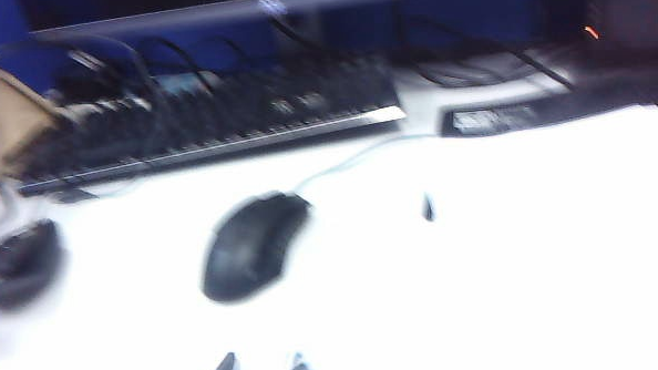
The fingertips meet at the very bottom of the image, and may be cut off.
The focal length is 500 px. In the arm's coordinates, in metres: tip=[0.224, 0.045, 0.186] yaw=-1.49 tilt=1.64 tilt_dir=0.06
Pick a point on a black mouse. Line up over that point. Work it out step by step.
Black mouse: pixel (255, 243)
Spot straight below the gripper: below the image
Offset right in the image ≈ -0.064 m
Offset up in the image ≈ 0.233 m
Image right, in the arm's axes = (cos(yaw), sin(yaw)) = (cos(-1.49), sin(-1.49)) = (0.081, -0.997)
Image up, in the arm's axes = (-sin(yaw), cos(yaw)) = (0.997, 0.081)
Move = offset right × image right + offset up × image up = -0.064 × (0.081, -0.997) + 0.233 × (0.997, 0.081) = (0.227, 0.083) m
Target = tip + move = (0.224, 0.045) + (0.227, 0.083) = (0.451, 0.128) m
Distance to move = √(0.227² + 0.083²) = 0.242 m
Lined up already (within 0.02 m)? 0.242 ≥ 0.02, so no
